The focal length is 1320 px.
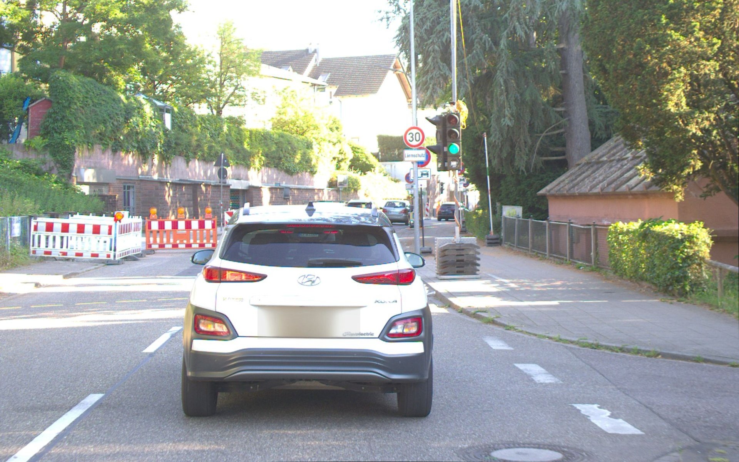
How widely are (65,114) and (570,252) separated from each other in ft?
85.6

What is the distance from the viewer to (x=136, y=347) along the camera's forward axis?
14.3 m

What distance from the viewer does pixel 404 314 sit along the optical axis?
8787 mm

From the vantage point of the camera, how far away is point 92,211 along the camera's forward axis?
3870 centimetres

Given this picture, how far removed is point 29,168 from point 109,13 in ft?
31.9

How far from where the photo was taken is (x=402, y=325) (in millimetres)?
8775

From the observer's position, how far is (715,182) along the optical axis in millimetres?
25244

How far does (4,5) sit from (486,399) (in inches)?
1875

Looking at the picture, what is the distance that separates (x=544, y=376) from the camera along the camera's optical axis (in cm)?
1248

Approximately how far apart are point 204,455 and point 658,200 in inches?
804

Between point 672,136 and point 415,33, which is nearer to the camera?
point 672,136

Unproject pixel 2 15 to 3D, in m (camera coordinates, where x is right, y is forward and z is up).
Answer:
(-16.24, 58.76, 9.34)

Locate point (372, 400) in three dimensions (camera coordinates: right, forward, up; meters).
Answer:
(0.04, 9.13, -1.20)

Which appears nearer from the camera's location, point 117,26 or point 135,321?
point 135,321

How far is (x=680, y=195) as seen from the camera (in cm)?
2580

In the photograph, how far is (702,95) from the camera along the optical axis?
804 inches

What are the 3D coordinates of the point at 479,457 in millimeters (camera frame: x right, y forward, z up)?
(716, 8407, -1467)

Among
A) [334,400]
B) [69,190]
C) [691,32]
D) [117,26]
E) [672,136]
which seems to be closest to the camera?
[334,400]

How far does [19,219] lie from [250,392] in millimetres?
24743

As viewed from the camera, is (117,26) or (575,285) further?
(117,26)

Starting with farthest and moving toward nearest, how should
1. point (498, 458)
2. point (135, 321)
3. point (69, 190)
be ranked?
point (69, 190) → point (135, 321) → point (498, 458)

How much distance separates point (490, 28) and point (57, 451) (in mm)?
30996

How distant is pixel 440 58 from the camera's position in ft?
123
